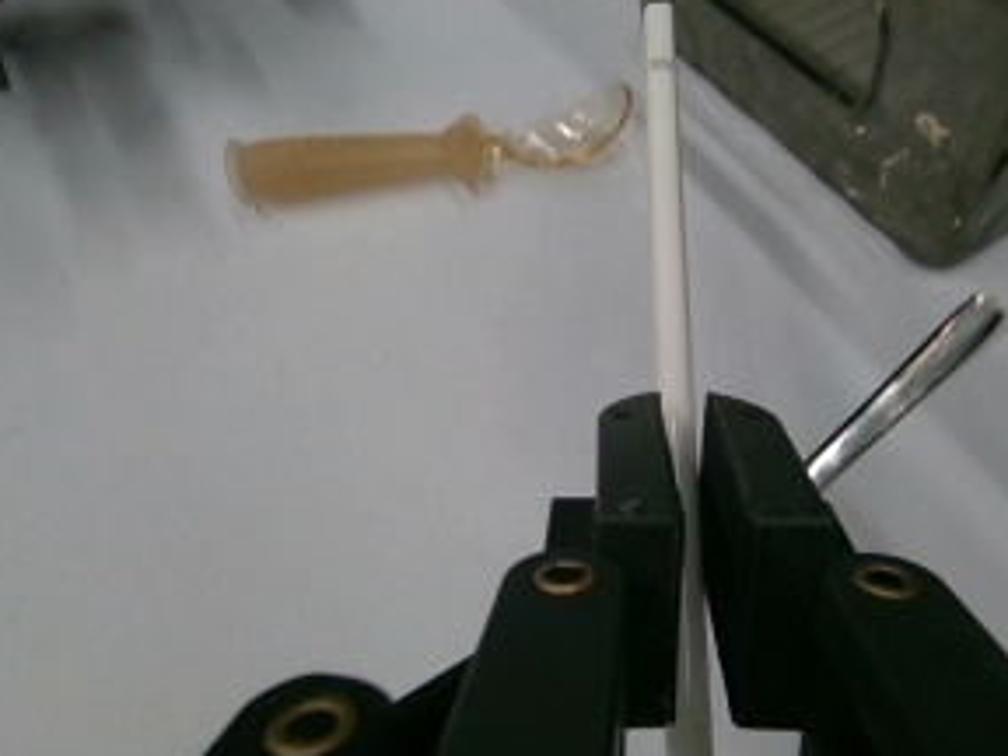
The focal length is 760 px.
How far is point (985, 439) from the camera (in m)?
0.177
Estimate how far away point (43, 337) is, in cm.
23.0
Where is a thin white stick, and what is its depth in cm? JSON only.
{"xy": [691, 733], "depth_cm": 8.1}
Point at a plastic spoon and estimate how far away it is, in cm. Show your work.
Location: (288, 169)
Endpoints: (233, 182), (624, 124)
Apparent span = sqrt((624 - 233)^2 + (182 - 124)^2) = 395 px
Physical span: about 12.5 cm
Distance = focal length * physical span / apparent span = 760 * 12.5 / 395 = 24.1 cm
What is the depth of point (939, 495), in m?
0.172
